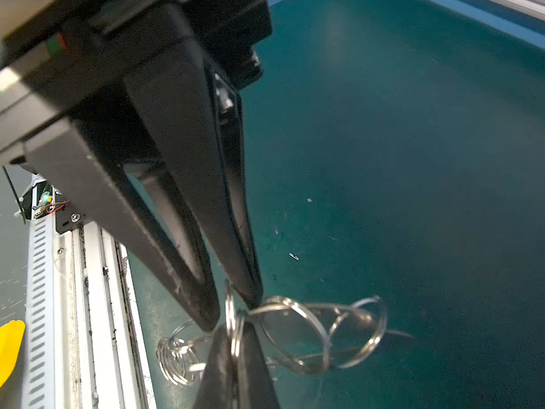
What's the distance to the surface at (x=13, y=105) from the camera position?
8 cm
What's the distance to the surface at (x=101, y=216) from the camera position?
9 cm
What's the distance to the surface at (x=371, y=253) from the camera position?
38 cm
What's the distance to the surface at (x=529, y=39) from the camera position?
54 cm
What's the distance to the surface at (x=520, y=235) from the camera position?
38 cm
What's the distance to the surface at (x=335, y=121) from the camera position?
49 cm
